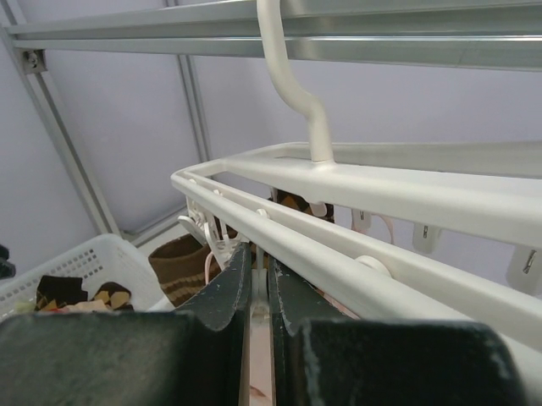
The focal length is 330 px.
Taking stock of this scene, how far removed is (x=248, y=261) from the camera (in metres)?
0.12

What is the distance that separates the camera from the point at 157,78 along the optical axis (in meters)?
0.75

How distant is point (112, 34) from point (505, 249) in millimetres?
579

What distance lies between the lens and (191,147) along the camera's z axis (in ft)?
2.92

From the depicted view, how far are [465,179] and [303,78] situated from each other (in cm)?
52.2

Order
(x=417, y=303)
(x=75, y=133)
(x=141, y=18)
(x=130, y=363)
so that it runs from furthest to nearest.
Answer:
(x=75, y=133) > (x=141, y=18) > (x=417, y=303) > (x=130, y=363)

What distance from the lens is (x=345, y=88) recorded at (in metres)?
0.56

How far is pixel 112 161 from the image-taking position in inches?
29.02

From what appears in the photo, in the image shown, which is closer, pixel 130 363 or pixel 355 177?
pixel 130 363

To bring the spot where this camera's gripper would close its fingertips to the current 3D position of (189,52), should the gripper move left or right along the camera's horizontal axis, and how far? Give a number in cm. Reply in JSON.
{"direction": "left", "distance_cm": 5.2}

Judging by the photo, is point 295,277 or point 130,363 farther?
point 295,277

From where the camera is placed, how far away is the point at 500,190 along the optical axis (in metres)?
0.12

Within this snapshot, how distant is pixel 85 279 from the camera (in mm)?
662

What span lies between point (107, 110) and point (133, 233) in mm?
298

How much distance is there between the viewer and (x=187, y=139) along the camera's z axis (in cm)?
86.9

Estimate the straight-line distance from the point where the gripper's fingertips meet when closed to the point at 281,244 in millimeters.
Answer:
34

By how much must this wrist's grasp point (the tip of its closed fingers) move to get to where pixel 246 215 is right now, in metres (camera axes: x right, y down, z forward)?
(-0.007, -0.016, -0.002)

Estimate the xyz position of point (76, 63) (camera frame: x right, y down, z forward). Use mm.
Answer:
(-367, -268, 619)

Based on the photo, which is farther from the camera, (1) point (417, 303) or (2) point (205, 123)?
(2) point (205, 123)

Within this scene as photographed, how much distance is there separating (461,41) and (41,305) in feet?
2.33

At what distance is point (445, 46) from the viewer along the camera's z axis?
11.9cm

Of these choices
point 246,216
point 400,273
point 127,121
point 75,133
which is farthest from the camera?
point 127,121

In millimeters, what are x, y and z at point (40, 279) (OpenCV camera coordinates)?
(-423, 135, 601)

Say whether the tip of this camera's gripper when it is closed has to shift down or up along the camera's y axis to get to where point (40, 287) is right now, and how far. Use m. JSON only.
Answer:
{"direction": "down", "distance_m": 0.127}

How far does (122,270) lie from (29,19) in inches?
18.43

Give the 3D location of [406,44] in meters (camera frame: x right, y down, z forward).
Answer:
(0.053, -0.063, 0.128)

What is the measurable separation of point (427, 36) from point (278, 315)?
115 mm
